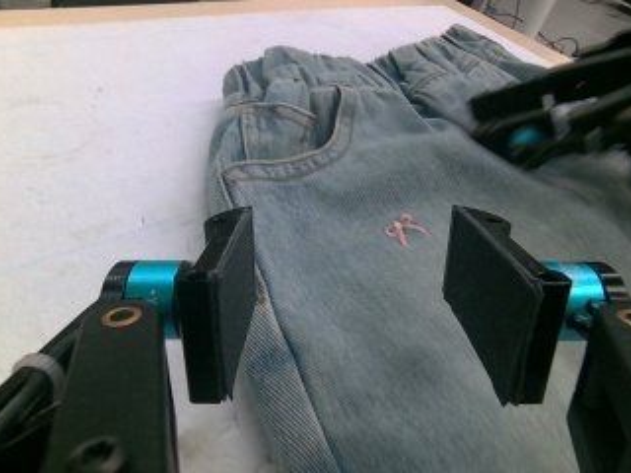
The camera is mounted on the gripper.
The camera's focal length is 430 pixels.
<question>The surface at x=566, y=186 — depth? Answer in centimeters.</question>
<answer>approx. 22.5 centimeters</answer>
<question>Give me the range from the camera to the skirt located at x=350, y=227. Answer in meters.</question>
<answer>approx. 0.180 meters</answer>
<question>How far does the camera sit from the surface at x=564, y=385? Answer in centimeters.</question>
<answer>approx. 14.8 centimeters</answer>
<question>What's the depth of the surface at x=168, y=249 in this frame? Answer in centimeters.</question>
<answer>approx. 17.7 centimeters</answer>
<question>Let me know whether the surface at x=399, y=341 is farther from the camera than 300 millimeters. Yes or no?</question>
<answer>no</answer>
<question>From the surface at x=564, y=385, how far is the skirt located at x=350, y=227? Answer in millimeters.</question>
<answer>approx. 96 millimeters</answer>
